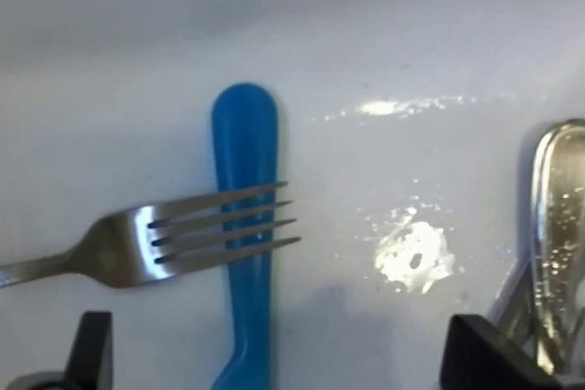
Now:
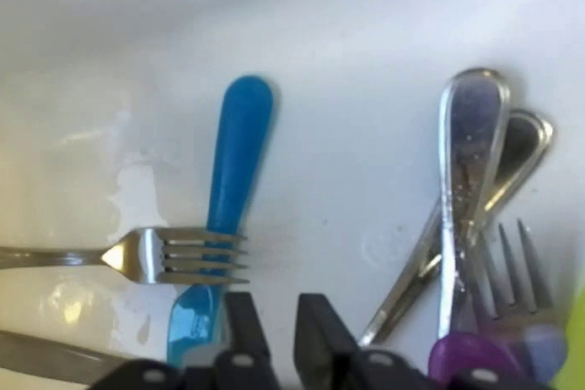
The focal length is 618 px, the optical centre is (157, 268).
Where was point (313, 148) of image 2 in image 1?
[376, 195]
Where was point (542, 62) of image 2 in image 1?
out of view
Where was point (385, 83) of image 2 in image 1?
[464, 123]
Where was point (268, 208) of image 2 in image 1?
[318, 265]
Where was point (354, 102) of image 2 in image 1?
[428, 143]
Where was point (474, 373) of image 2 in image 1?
on the gripper
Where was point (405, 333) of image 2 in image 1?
out of view
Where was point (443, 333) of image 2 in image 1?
out of view
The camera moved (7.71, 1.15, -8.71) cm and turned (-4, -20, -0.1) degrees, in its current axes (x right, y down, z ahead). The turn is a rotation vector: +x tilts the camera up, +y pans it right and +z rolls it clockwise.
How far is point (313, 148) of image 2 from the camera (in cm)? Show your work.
Same point in image 1: (376, 195)
Lens distortion: small
Without the rotation = (376, 195) rotated by (4, 20, 0.1) degrees = (672, 130)
Disparity in x = 672 - 313 = 359 px
Pixels from centre = 672 - 157 = 515 px
Depth = (focal length * move right - pixels from centre * move ahead) / disparity = (618 * 7.71 - 515 * (-8.71)) / 359 = (4764.78 - (-4485.65)) / 359 = 9250.43 / 359 = 25.8 cm
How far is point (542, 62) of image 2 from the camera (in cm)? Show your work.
Same point in image 1: out of view, so can't triangulate
Estimated depth: about 21.9 cm
